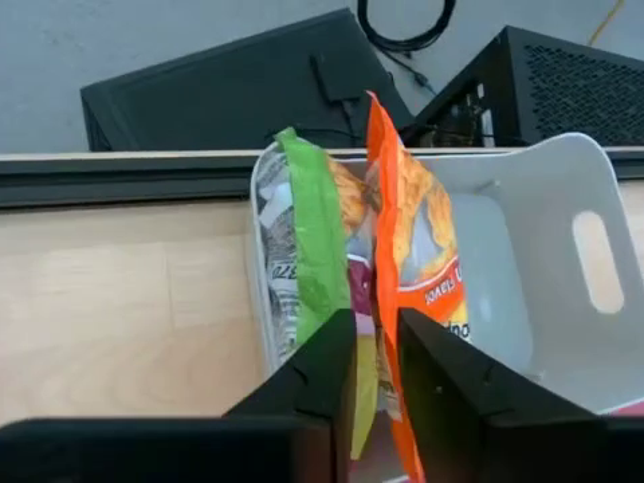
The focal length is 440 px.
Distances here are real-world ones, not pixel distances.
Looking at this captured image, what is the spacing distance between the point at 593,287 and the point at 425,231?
0.830 ft

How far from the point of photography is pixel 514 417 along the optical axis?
5.6 centimetres

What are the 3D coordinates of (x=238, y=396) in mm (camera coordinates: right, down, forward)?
(-44, 81, 227)

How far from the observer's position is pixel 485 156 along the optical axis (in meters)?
0.235

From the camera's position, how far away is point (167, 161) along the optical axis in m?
0.223

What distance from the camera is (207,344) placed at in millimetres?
228

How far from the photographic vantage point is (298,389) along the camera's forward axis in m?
0.065

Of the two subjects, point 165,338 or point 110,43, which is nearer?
point 165,338

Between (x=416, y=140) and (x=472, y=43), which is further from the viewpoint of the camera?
(x=472, y=43)

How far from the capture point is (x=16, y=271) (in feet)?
0.686

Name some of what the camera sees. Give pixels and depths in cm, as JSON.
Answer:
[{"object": "green packet", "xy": [317, 242], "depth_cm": 11.9}]

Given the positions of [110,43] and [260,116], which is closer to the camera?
[260,116]

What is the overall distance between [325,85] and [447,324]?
2.113ft

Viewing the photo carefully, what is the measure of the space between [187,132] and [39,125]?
2.049ft

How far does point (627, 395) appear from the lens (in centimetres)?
20.2

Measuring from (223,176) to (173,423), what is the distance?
207mm

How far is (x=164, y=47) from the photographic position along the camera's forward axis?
1158mm

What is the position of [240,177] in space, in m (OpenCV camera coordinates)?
(-0.044, -0.034, 0.236)
